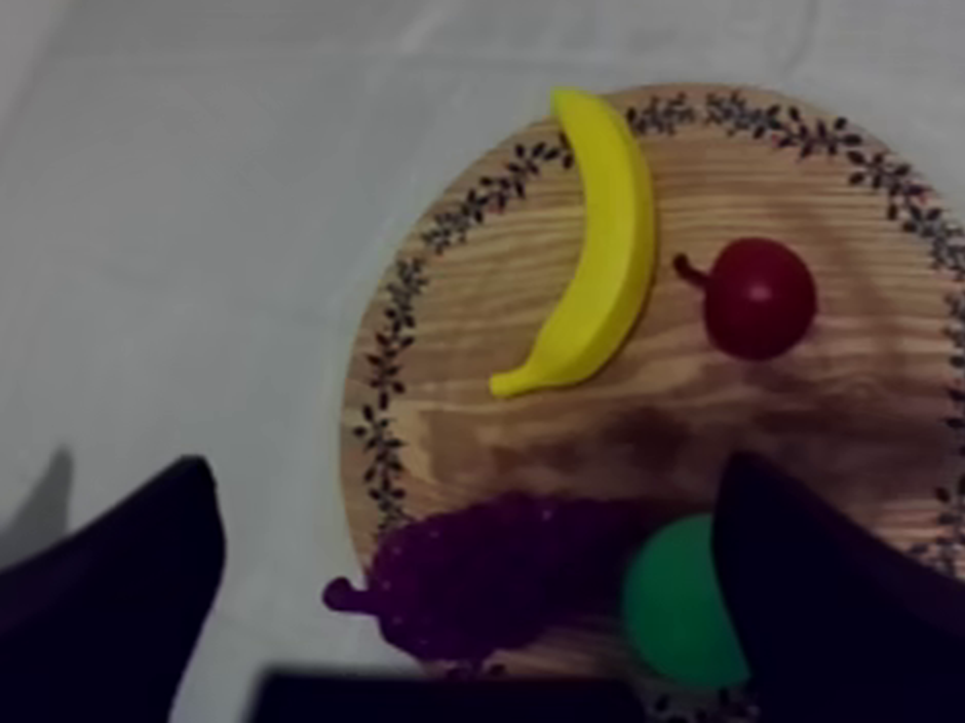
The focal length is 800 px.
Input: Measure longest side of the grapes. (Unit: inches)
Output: 4.8 inches
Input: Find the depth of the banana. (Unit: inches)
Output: 13.3 inches
